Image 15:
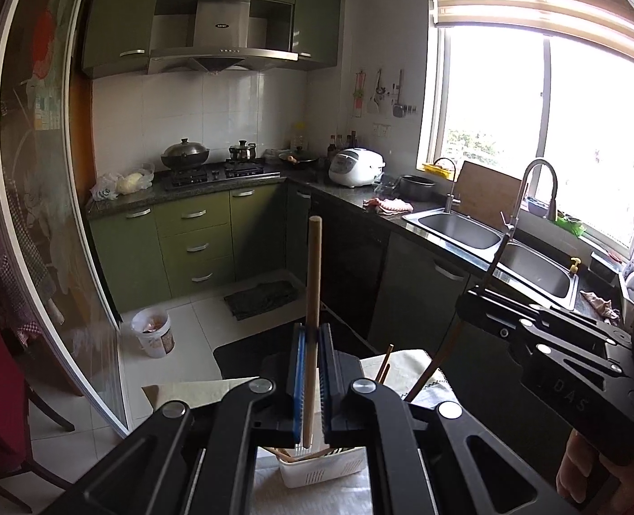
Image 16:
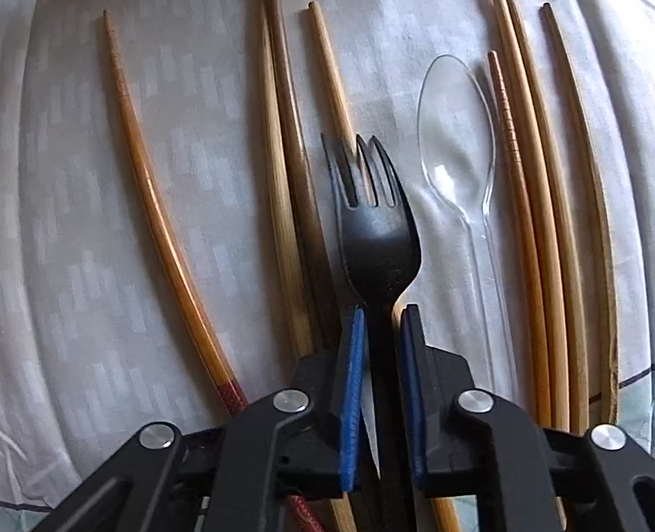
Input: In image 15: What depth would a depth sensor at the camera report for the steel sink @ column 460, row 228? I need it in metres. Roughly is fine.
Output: Roughly 1.2 metres from the viewpoint.
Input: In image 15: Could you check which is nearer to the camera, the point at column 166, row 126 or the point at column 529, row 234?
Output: The closer one is the point at column 529, row 234.
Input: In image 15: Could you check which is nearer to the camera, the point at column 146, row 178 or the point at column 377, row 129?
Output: The point at column 146, row 178 is nearer the lens.
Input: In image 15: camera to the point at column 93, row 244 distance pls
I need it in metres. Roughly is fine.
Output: Approximately 1.2 metres.
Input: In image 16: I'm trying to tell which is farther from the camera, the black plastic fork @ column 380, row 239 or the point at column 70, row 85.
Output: The point at column 70, row 85 is farther.
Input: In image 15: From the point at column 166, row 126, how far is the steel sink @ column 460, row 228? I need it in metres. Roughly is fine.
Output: My estimate is 1.9 metres.
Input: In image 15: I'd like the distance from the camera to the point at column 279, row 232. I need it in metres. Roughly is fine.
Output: Roughly 1.9 metres.
